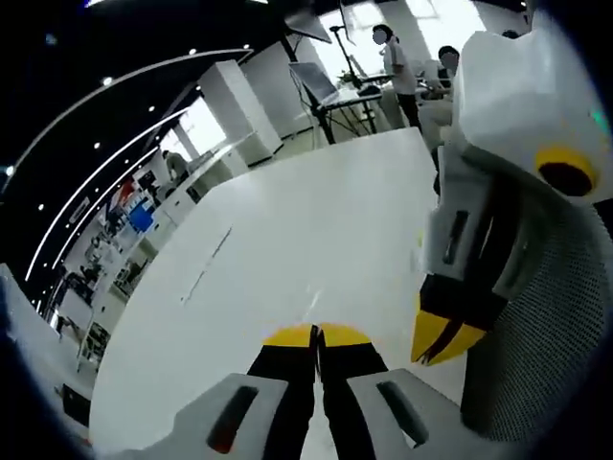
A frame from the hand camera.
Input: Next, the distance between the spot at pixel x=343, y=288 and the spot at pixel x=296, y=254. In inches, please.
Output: 5.2 in
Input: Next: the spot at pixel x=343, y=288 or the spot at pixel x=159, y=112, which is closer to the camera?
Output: the spot at pixel x=343, y=288
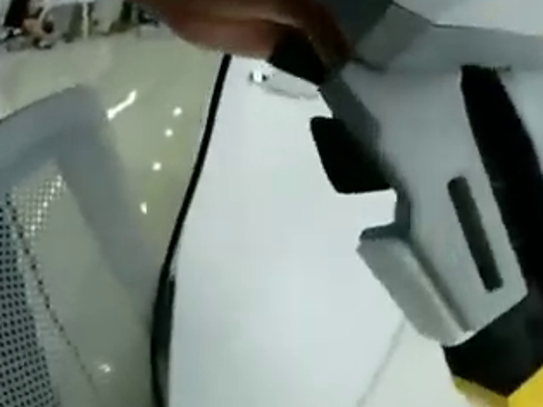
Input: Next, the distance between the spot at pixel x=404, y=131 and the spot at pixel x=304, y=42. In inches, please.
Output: 2.5 in
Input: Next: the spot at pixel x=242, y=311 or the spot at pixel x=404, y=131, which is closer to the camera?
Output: the spot at pixel x=404, y=131
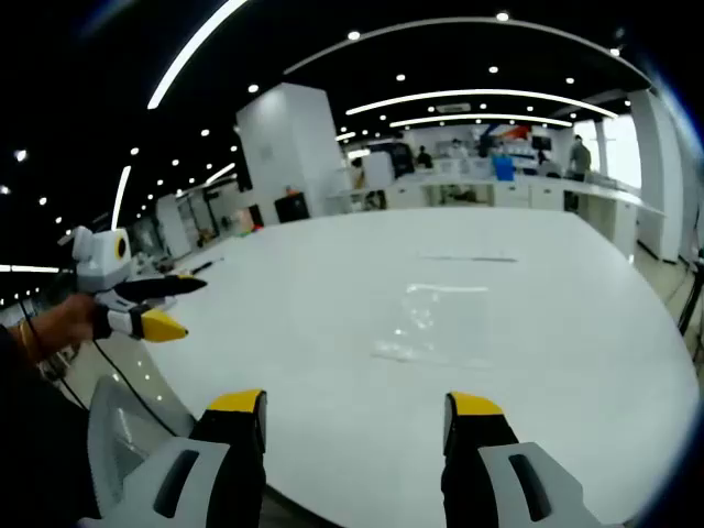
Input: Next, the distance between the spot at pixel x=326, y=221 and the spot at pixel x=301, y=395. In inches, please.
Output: 42.9 in
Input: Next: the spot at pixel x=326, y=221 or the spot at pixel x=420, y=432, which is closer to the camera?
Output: the spot at pixel x=420, y=432
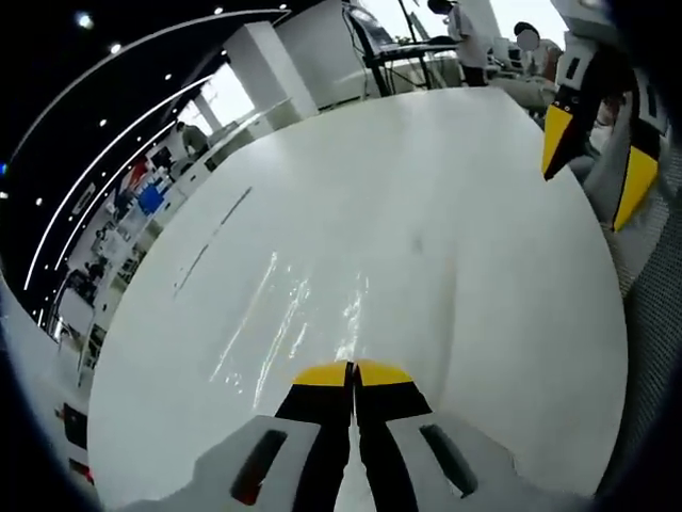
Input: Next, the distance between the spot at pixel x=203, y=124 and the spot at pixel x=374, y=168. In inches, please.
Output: 268.6 in
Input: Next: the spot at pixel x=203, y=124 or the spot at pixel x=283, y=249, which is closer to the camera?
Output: the spot at pixel x=283, y=249
